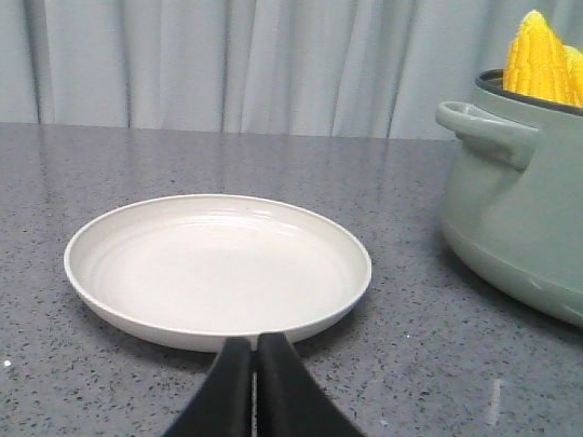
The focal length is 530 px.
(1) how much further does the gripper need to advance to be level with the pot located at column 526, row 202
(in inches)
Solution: 7.8 inches along the approach axis.
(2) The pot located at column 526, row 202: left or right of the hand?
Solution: Right, that's it.
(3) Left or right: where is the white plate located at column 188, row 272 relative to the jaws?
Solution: Left, as far as I can tell.
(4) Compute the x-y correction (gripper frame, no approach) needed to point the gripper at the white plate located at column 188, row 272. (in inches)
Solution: It's 1.5 inches left and 3.3 inches down in the gripper's frame.
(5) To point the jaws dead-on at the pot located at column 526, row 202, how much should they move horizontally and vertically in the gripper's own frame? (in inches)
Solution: Aligning the claw with the pot located at column 526, row 202 in the gripper's frame takes 6.5 inches right and 1.0 inches down.
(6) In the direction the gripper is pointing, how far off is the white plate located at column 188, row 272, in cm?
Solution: Approx. 22.9 centimetres.
